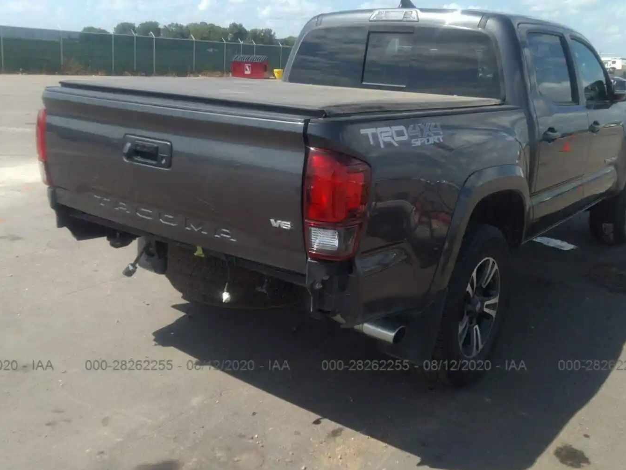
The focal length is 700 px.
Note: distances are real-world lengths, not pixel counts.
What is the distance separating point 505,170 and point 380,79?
1396 millimetres

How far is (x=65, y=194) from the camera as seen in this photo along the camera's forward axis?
157 inches

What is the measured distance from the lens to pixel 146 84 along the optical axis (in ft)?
12.7

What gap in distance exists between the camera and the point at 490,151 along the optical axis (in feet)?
12.2

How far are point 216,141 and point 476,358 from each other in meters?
1.97

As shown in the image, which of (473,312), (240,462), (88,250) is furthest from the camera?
(88,250)

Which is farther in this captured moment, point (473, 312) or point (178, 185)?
point (473, 312)

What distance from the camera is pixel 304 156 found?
282cm

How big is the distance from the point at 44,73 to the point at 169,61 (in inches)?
271

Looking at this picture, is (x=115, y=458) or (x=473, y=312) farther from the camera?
(x=473, y=312)

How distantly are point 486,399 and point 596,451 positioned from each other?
2.10 ft

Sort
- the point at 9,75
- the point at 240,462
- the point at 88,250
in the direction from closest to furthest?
the point at 240,462, the point at 88,250, the point at 9,75

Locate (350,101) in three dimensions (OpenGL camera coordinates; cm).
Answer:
(17, 62, -321)

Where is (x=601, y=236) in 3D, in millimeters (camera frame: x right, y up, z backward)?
(2820, -11, -6873)

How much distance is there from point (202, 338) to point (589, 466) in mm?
2330

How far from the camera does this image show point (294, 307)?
4613mm

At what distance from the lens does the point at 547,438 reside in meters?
3.52

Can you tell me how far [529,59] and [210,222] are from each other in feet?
8.19

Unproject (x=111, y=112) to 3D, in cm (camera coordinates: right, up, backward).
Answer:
(-102, 63, -354)

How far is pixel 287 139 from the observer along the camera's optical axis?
2.86 meters

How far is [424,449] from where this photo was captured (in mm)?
3393

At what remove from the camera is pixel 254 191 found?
9.84ft
